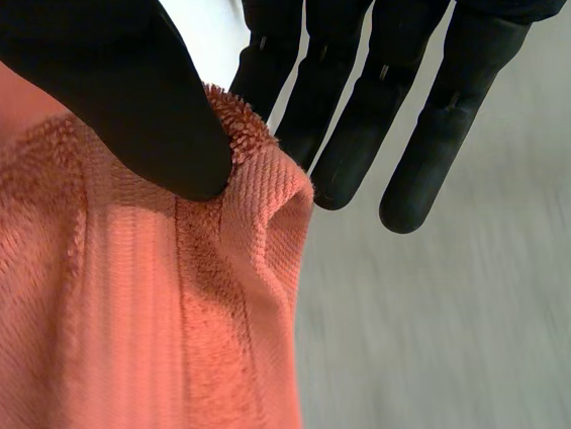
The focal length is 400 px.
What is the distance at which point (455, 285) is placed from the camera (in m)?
0.567

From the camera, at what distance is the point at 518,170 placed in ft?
1.890

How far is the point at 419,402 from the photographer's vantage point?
0.545 meters

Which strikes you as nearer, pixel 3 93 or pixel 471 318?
pixel 3 93

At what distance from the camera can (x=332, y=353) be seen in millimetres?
599

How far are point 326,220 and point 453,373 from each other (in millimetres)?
287

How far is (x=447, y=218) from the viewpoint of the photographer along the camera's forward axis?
592 mm

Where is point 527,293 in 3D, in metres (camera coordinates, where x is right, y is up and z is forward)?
(0.326, -0.107, 0.536)

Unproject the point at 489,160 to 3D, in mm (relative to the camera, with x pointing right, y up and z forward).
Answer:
(302, 80, 592)

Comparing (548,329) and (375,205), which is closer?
(548,329)

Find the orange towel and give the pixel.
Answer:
(112,335)

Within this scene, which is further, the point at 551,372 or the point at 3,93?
the point at 551,372

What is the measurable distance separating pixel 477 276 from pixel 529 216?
0.364 ft

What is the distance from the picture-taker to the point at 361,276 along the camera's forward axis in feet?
2.010

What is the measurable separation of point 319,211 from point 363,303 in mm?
161

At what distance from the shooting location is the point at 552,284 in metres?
0.529

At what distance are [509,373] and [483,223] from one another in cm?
20.5

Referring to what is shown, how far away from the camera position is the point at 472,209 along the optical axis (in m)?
0.584
